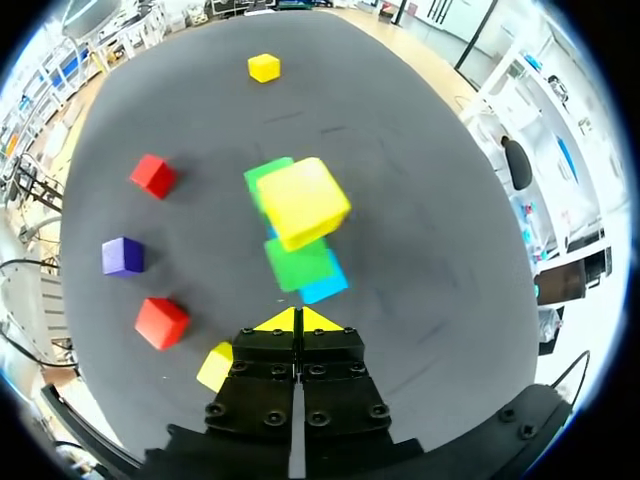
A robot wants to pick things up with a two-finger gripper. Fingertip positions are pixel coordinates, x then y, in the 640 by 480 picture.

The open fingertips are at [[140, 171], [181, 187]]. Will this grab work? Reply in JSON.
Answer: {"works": true}

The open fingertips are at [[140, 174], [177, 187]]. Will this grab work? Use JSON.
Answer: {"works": true}

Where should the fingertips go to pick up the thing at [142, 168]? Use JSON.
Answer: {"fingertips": [[150, 207], [164, 158]]}

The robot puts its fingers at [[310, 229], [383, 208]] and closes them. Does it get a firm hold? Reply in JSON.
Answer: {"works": false, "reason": "finger_hits_object"}

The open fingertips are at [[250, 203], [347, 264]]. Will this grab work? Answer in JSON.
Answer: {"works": true}

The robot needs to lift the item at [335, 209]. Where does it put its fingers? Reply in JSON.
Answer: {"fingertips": [[255, 251], [351, 217]]}

